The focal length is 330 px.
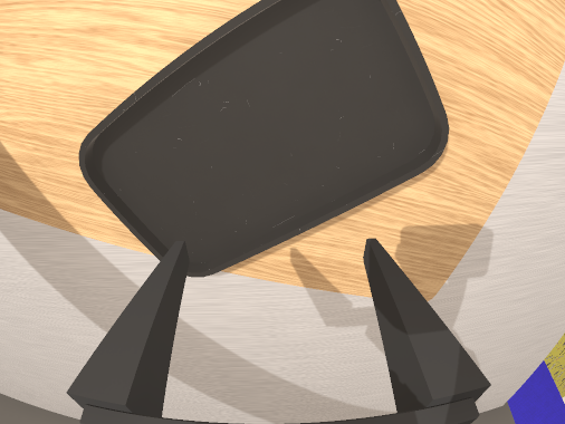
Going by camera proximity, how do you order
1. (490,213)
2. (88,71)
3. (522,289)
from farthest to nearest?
(522,289) > (490,213) > (88,71)

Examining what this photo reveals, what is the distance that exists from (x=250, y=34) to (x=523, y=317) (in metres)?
0.360

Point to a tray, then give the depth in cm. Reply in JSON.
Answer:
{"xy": [271, 123], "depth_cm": 16.6}

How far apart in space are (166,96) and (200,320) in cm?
18.4

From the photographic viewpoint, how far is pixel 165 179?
185 millimetres

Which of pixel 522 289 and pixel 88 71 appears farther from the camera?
pixel 522 289

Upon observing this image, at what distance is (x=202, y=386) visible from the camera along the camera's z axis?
1.103ft

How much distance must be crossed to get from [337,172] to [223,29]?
0.096 metres

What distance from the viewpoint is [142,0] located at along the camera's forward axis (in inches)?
5.16

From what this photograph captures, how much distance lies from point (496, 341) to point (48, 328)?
495mm

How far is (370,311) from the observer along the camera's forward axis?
0.838 ft

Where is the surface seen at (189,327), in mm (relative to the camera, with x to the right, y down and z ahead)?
(-80, 100, 269)

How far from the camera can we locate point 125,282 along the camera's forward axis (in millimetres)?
240

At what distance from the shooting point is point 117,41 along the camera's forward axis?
0.466 feet

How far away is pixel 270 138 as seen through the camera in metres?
0.171

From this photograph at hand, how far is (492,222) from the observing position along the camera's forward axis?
0.676 feet

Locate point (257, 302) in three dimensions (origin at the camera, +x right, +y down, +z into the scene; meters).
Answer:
(-0.019, 0.069, 0.248)

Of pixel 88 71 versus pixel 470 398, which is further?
pixel 88 71
